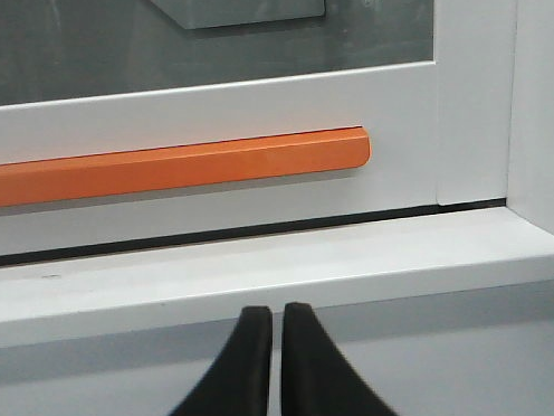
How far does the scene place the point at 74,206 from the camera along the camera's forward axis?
0.39 meters

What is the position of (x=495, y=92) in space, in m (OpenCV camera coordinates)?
(0.155, -0.082, 0.396)

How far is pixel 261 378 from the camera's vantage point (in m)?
0.09

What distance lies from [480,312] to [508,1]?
211mm

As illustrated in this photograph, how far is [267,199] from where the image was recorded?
40.8 centimetres

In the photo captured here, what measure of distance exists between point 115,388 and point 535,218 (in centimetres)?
31.9

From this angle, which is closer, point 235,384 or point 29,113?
point 235,384

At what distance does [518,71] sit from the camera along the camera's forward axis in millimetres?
387

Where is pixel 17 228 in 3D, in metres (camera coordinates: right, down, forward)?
(-0.184, 0.015, 0.395)

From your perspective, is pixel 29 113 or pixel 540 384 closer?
pixel 29 113

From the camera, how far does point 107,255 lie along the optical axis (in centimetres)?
40.6

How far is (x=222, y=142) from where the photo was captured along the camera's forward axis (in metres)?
0.40

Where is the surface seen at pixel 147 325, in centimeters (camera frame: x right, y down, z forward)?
(-8.3, 7.6, 35.6)

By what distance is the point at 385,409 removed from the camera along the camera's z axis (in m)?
0.08

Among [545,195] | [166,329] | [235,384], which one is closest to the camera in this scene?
[235,384]

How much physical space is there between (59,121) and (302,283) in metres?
0.20

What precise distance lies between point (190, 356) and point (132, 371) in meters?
0.04

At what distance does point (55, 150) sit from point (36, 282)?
92 mm

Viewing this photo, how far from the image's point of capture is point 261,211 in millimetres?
412

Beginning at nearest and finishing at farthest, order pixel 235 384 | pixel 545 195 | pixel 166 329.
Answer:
1. pixel 235 384
2. pixel 166 329
3. pixel 545 195

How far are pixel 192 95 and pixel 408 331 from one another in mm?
218

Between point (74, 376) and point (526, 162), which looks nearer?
point (74, 376)

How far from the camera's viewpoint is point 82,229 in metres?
0.40
